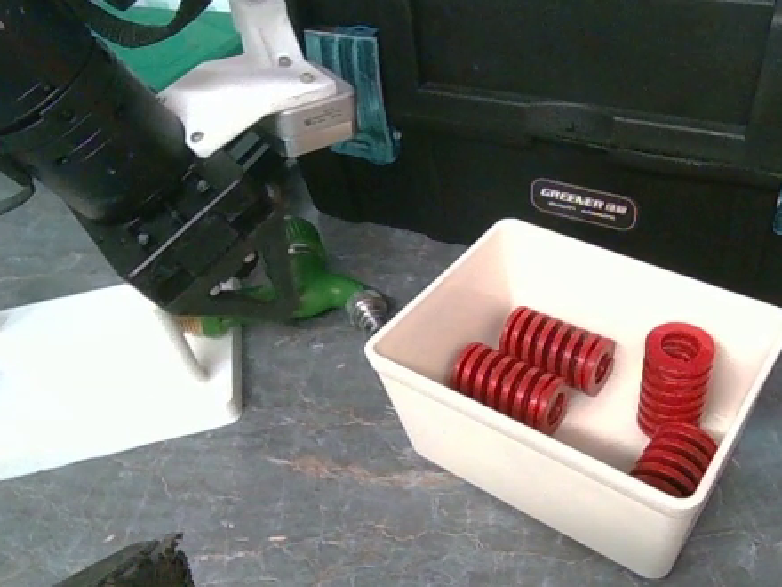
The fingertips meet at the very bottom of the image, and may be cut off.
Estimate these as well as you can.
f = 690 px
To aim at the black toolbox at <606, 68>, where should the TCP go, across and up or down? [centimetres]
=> Approximately 4.6 centimeters to the right and 3.8 centimeters up.
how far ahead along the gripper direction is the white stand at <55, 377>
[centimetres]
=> It's 23.6 centimeters.
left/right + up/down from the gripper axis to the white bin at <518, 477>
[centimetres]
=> To line the gripper up with the white bin at <518, 477> in its own frame, it should move 0.6 centimeters to the right and 10.4 centimeters down.
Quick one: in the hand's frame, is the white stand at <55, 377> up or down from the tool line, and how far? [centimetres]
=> The gripper's vertical error to the white stand at <55, 377>, expressed in its own frame, is 11.2 centimeters down.
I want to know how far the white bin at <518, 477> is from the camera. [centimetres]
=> I'd say 27.7 centimeters.
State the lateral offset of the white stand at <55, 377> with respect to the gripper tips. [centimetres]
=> About 23.7 centimeters to the left.
